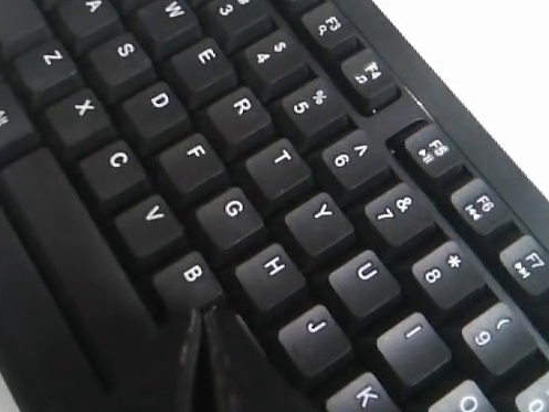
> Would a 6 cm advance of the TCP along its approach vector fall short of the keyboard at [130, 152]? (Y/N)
N
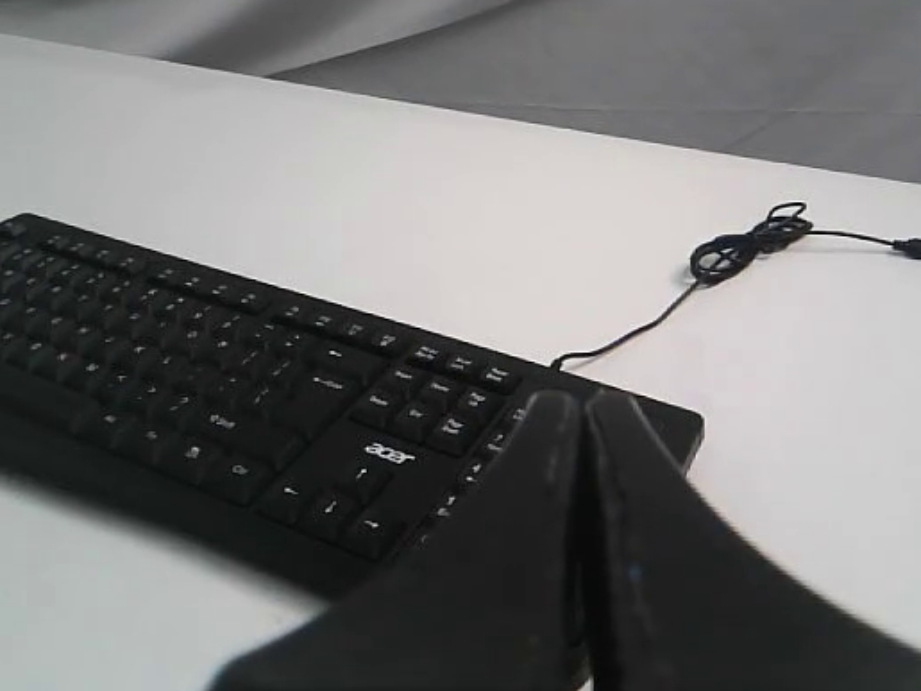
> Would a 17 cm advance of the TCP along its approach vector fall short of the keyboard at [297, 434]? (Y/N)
Y
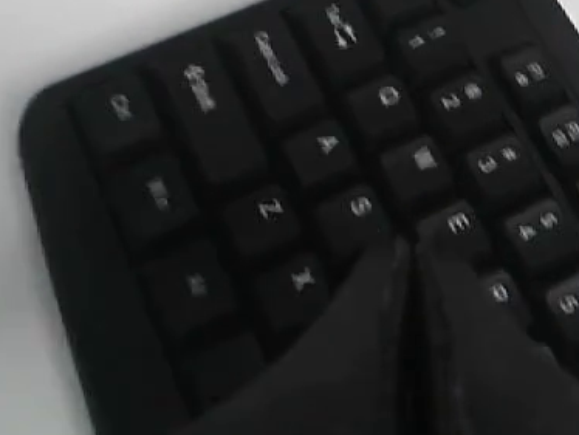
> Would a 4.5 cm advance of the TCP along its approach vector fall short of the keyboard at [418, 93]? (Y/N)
Y
